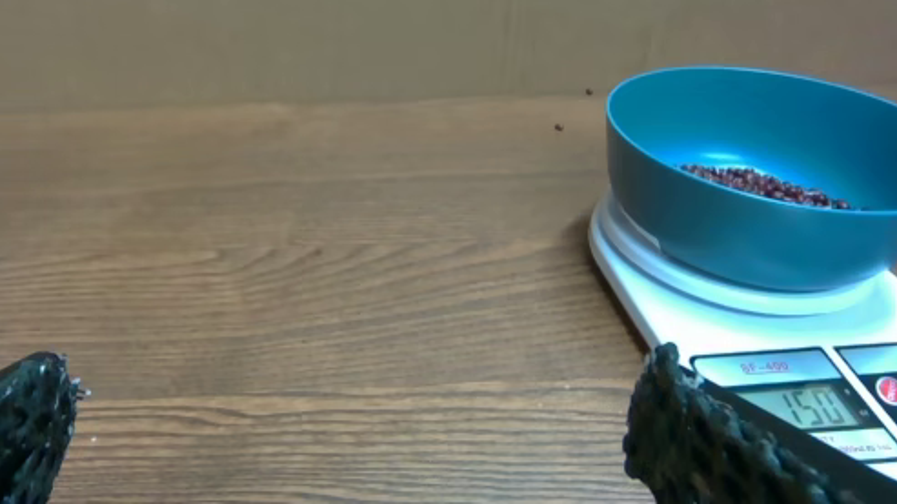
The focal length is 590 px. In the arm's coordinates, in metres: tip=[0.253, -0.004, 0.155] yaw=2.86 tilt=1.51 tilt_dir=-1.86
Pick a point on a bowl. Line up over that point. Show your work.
Bowl: pixel (770, 177)
Going straight down, the gripper lands: below the picture
Error right in the picture ≈ 0.260 m
Error up in the picture ≈ 0.257 m
Picture right, in the arm's axes = (cos(yaw), sin(yaw)) = (cos(2.86), sin(2.86)) = (-0.961, 0.278)
Picture up, in the arm's axes = (-sin(yaw), cos(yaw)) = (-0.278, -0.961)
Move = error right × picture right + error up × picture up = 0.260 × (-0.961, 0.278) + 0.257 × (-0.278, -0.961) = (-0.321, -0.175) m
Goal = tip + move = (0.253, -0.004) + (-0.321, -0.175) = (-0.068, -0.179) m
Distance to move = √((-0.321)² + (-0.175)²) = 0.366 m
Lined up already (within 0.02 m)? 0.366 ≥ 0.02, so no
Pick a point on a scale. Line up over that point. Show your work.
Scale: pixel (797, 386)
Going straight down, the gripper lands: below the picture
Error right in the picture ≈ 0.201 m
Error up in the picture ≈ 0.119 m
Picture right, in the arm's axes = (cos(yaw), sin(yaw)) = (cos(2.86), sin(2.86)) = (-0.961, 0.278)
Picture up, in the arm's axes = (-sin(yaw), cos(yaw)) = (-0.278, -0.961)
Move = error right × picture right + error up × picture up = 0.201 × (-0.961, 0.278) + 0.119 × (-0.278, -0.961) = (-0.226, -0.058) m
Goal = tip + move = (0.253, -0.004) + (-0.226, -0.058) = (0.027, -0.062) m
Distance to move = √((-0.226)² + (-0.058)²) = 0.233 m
Lined up already (within 0.02 m)? 0.233 ≥ 0.02, so no
